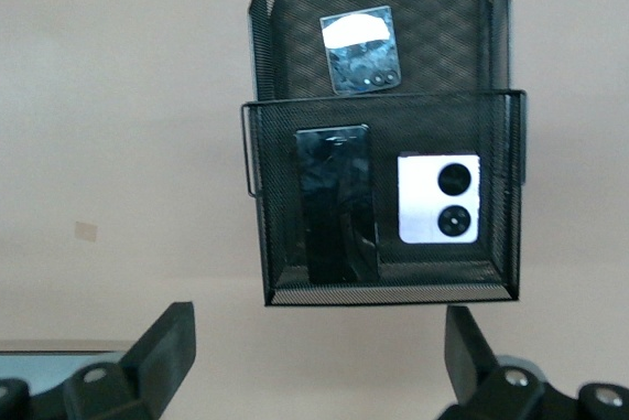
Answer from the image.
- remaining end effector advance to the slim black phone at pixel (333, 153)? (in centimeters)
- 24.8 centimeters
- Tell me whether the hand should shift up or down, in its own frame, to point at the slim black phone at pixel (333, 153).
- up
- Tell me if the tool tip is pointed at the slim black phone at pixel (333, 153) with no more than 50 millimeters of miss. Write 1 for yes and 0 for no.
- 1
